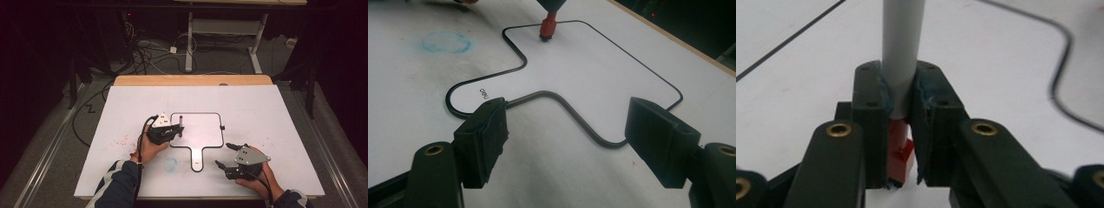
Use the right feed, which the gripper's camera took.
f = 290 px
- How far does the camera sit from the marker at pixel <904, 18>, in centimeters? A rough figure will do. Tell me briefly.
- The range from the camera to the marker at pixel <904, 18> is 8 centimeters.
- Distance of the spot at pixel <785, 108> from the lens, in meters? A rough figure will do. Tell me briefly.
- The distance from the camera to the spot at pixel <785, 108> is 0.15 meters.
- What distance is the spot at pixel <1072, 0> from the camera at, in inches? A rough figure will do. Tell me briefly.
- The distance between the lens and the spot at pixel <1072, 0> is 10 inches.
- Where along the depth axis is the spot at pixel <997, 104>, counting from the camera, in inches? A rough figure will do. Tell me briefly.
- The spot at pixel <997, 104> has a depth from the camera of 7 inches.
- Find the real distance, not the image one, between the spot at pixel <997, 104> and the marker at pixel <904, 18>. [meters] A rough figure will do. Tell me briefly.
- Straight-line distance, the spot at pixel <997, 104> to the marker at pixel <904, 18>: 0.10 meters.
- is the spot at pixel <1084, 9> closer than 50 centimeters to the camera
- Yes
